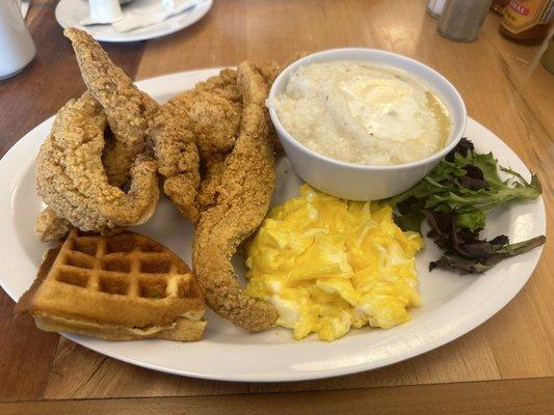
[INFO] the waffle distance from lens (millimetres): 327
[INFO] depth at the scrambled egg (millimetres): 354
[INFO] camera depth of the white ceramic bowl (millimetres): 357
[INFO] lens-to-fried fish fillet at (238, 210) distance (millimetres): 367
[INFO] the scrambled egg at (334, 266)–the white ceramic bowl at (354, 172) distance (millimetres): 53
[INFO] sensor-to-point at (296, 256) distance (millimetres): 366
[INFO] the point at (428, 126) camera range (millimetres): 380
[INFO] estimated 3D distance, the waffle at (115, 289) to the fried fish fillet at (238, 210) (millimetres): 82
